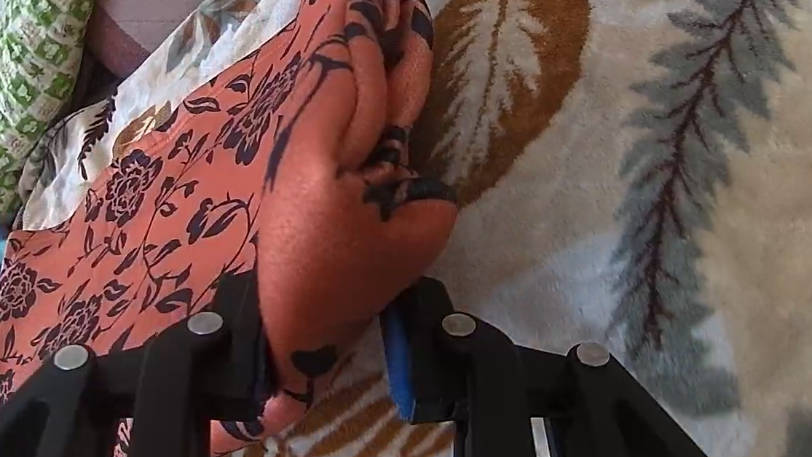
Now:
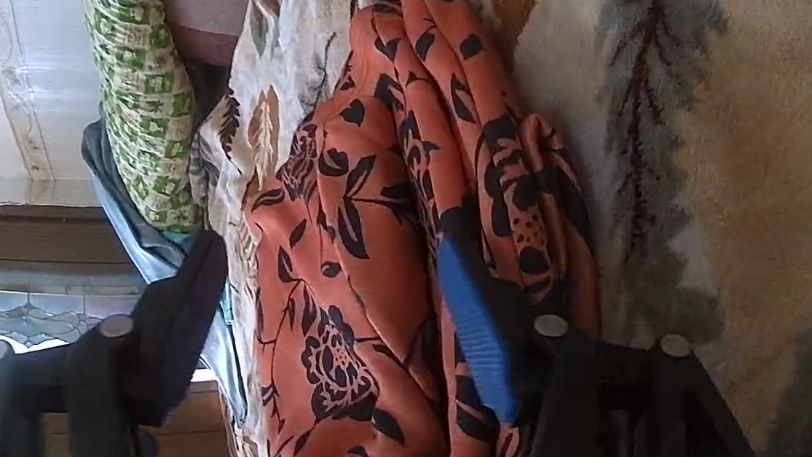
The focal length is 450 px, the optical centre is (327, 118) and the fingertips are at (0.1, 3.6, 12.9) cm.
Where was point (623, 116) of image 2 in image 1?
[643, 230]
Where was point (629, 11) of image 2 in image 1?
[660, 149]
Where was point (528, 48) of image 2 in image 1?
[533, 160]
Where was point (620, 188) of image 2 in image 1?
[631, 290]
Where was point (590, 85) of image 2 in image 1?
[605, 201]
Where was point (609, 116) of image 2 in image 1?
[627, 229]
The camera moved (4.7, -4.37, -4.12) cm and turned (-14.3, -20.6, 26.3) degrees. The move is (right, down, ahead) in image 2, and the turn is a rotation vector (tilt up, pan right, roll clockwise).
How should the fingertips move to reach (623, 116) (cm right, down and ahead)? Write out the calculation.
In image 1: (643, 230)
Lens distortion: too large to triangulate
Estimated depth ~ 11.2 cm
Right of the camera ~ 8.7 cm
Down from the camera ~ -0.1 cm
From the fingertips = (right, down, depth) - fingertips = (8.7, -0.1, 11.2) - (0.1, 3.6, 12.9) = (8.6, -3.7, -1.7) cm
Would closing now pinch that exact spot? no
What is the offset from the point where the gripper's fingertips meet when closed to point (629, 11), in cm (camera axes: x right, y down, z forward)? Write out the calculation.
In image 1: (660, 149)
Lens distortion: too large to triangulate
Estimated depth ~ 11.3 cm
Right of the camera ~ 9.3 cm
Down from the camera ~ -3.3 cm
From the fingertips = (right, down, depth) - fingertips = (9.3, -3.3, 11.3) - (0.1, 3.6, 12.9) = (9.2, -6.9, -1.6) cm
Would closing now pinch that exact spot? no
